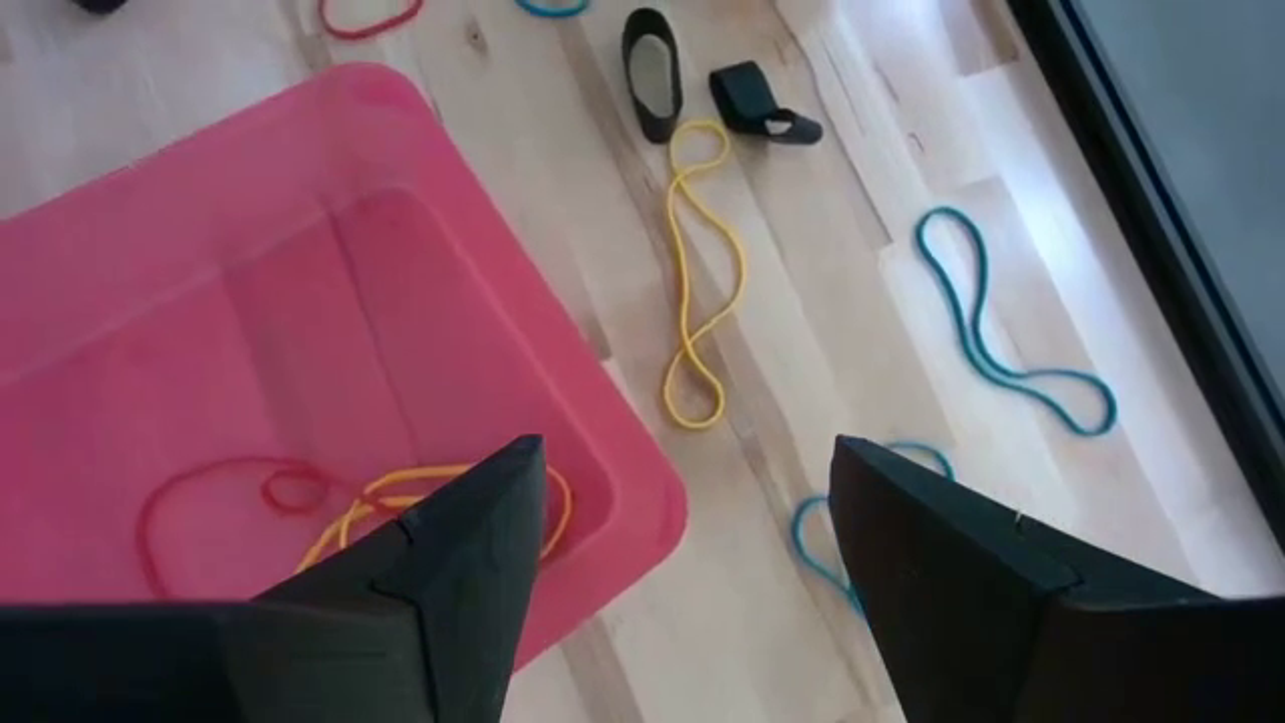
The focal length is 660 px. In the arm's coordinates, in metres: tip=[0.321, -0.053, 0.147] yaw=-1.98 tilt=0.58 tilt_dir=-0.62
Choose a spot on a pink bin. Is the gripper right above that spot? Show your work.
Pink bin: pixel (278, 298)
Where the gripper would land: (612, 487)
Error right in the image ≈ -0.133 m
Error up in the image ≈ 0.072 m
Image right, in the arm's axes = (cos(yaw), sin(yaw)) = (cos(-1.98), sin(-1.98)) = (-0.398, -0.917)
Image up, in the arm's axes = (-sin(yaw), cos(yaw)) = (0.917, -0.398)
Move = error right · image right + error up · image up = -0.133 · (-0.398, -0.917) + 0.072 · (0.917, -0.398) = (0.119, 0.093) m
Target = tip + move = (0.321, -0.053) + (0.119, 0.093) = (0.440, 0.040) m
Distance to move = √(0.119² + 0.093²) = 0.151 m
Lined up (within 0.02 m)? 0.151 ≥ 0.02, so no
